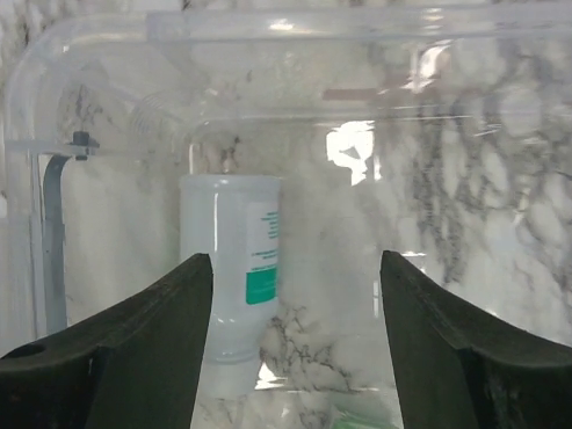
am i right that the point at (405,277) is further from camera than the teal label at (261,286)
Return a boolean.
False

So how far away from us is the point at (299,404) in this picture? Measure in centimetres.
24.4 cm

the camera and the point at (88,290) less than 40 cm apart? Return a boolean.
True

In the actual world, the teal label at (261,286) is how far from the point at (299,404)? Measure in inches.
3.3 in

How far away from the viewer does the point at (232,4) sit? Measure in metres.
0.232 m

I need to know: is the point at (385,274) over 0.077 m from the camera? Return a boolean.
True

